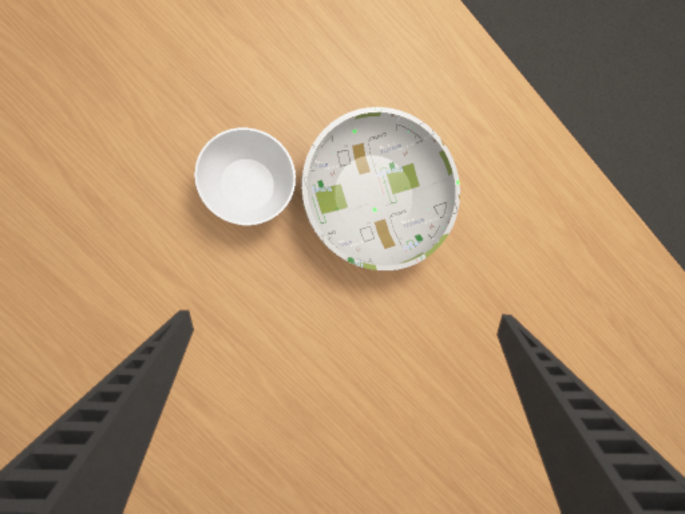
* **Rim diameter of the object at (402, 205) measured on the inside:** 5.8 in
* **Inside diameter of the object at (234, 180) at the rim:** 3.3 in
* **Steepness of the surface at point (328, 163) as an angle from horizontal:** 31°
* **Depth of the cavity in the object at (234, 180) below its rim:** 1.4 in
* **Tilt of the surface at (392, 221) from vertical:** 89°
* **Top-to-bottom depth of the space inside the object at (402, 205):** 1.3 in
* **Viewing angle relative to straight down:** 12°
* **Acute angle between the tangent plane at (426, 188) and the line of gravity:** 61°
